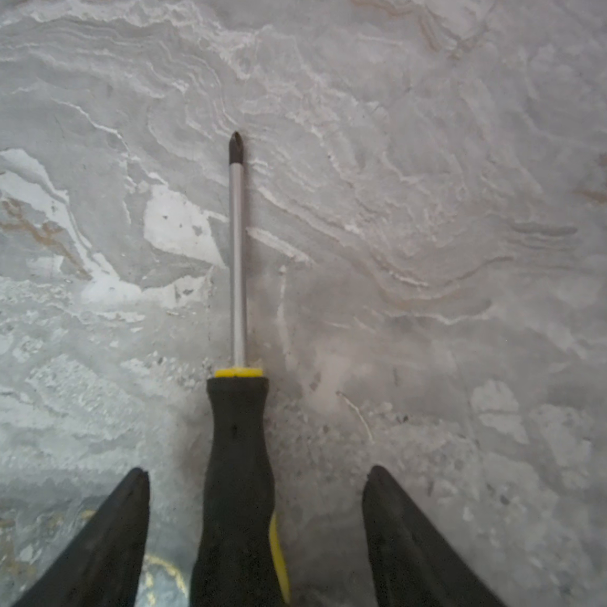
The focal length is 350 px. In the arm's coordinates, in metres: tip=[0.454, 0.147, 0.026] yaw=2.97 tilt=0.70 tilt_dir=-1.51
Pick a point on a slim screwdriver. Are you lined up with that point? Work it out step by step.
Slim screwdriver: at (239, 573)
Going straight down, the gripper lands at: (251, 486)
Offset right in the image ~ -0.002 m
Offset up in the image ~ -0.014 m
Image right, in the arm's axes = (cos(yaw), sin(yaw)) = (cos(2.97), sin(2.97)) = (-0.985, 0.171)
Image up, in the arm's axes = (-sin(yaw), cos(yaw)) = (-0.171, -0.985)
Move = offset right * image right + offset up * image up = -0.002 * (-0.985, 0.171) + (-0.014) * (-0.171, -0.985) = (0.004, 0.013) m
Target = tip + move = (0.454, 0.147) + (0.004, 0.013) = (0.458, 0.160) m
Distance to move = sqrt(0.004**2 + 0.013**2) = 0.014 m
Lined up (within 0.02 m)? 0.014 < 0.02, so yes
